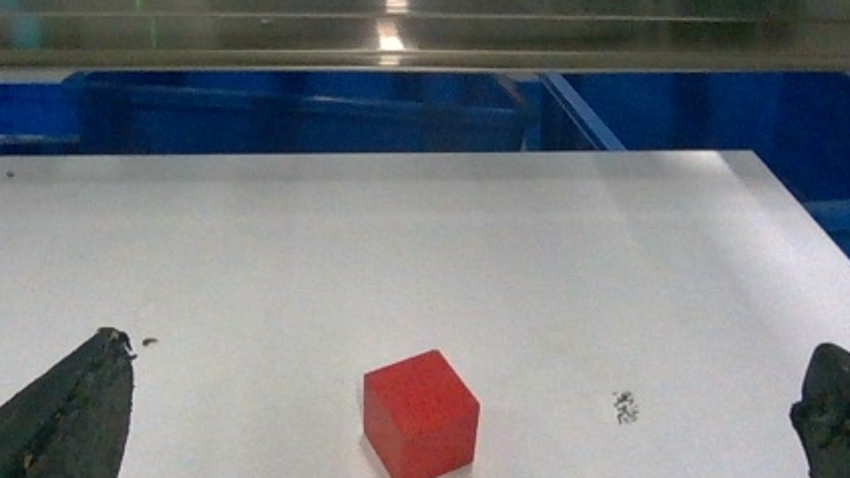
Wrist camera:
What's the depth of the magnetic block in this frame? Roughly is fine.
It's roughly 313 millimeters from the lens.

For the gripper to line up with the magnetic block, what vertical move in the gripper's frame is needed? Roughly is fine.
Offset is 166 millimeters down.

